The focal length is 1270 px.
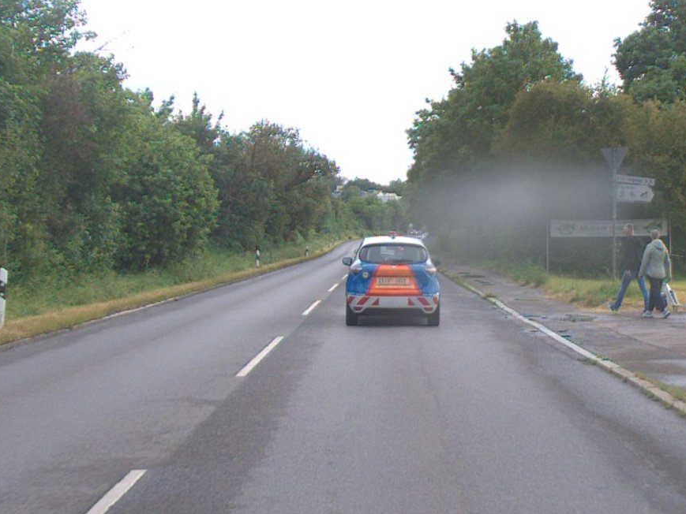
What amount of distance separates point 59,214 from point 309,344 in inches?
850

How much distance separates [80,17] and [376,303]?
21.5m

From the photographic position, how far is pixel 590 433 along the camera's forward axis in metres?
10.0

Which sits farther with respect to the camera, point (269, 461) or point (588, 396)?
point (588, 396)

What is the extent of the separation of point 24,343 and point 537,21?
6180cm

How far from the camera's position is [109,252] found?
43.5m

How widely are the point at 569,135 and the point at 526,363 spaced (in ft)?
117

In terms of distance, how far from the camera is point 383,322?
76.4 feet

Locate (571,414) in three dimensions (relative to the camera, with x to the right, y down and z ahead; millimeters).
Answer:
(2013, 1322, 11155)

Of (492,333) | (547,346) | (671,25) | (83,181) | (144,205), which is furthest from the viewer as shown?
(671,25)

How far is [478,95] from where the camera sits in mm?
78261

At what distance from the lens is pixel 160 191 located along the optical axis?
157 feet

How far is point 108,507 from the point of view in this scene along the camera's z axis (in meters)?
7.30

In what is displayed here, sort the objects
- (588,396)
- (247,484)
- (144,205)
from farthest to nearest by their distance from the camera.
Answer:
(144,205), (588,396), (247,484)

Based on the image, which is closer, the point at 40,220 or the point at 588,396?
the point at 588,396

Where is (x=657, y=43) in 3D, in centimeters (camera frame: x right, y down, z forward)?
(1691, -1095, 6757)

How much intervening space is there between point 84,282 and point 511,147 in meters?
22.4

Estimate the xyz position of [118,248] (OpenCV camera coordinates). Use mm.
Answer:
(-7811, -285, 45071)

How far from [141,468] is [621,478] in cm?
316

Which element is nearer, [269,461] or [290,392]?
[269,461]

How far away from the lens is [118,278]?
138 ft

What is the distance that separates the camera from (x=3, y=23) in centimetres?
4087

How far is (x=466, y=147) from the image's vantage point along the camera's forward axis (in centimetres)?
7719
